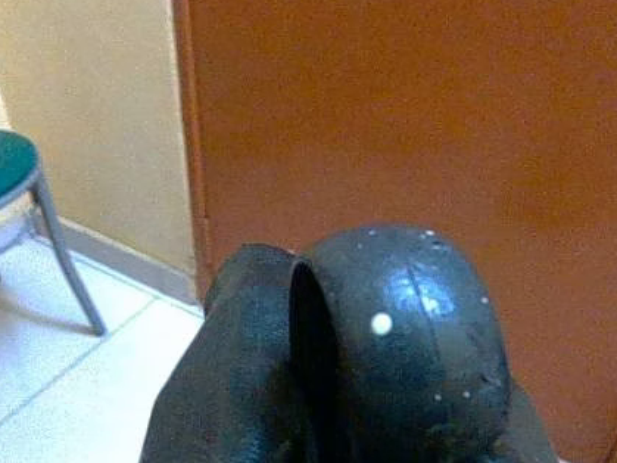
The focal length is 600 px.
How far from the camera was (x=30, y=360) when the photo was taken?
3.571 ft

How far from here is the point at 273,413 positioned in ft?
0.20

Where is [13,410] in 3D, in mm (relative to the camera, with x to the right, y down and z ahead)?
(-511, 311, 996)

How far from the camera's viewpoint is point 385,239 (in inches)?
2.49

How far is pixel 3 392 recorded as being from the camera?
1.03m

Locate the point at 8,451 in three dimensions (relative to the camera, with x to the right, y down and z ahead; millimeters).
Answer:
(-489, 359, 933)

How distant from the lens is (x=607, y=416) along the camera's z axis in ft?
2.88

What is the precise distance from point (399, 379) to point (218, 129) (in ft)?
3.15

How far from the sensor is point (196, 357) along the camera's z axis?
6.7 centimetres

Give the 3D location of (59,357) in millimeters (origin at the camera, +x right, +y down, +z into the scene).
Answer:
(-473, 240, 1098)

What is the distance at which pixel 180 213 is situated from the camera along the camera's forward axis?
3.709 ft

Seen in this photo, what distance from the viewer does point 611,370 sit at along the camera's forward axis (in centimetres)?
83.6

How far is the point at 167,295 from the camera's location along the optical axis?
1.26 m

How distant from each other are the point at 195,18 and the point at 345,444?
3.050 ft

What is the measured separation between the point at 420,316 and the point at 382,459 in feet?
0.04
